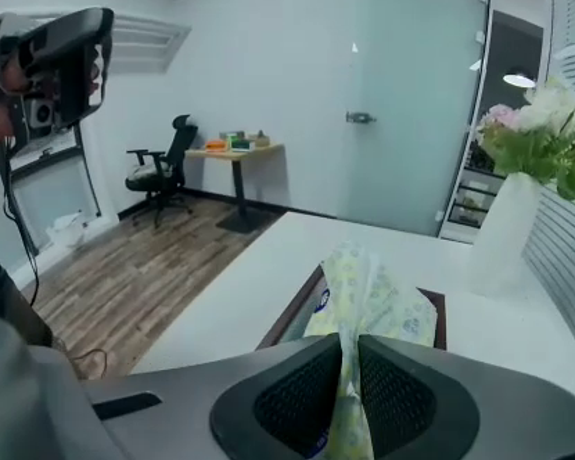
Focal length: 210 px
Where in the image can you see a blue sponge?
I can't tell, because I don't see any blue sponge.
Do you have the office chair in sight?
yes
